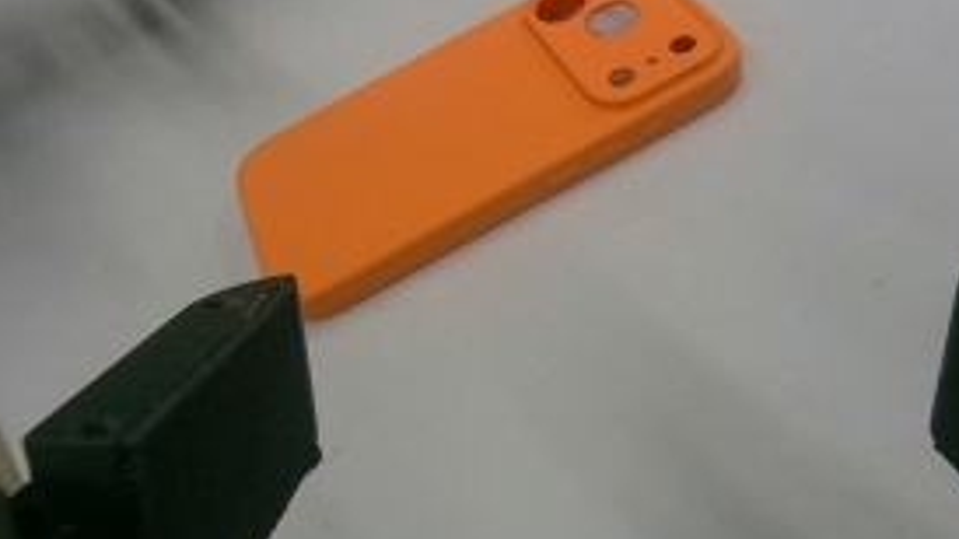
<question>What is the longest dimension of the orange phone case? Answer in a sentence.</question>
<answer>I make the orange phone case about 15.1 centimetres.</answer>
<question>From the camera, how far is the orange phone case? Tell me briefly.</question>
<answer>Around 22.6 centimetres.</answer>
